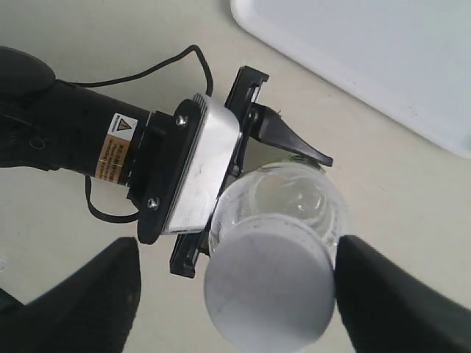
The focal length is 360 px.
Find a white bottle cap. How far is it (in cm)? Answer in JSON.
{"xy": [268, 279], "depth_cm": 10.4}
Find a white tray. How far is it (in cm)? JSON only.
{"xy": [398, 54], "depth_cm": 30.8}
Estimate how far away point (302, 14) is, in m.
0.322
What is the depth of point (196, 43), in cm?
34.7
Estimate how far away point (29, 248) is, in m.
0.411
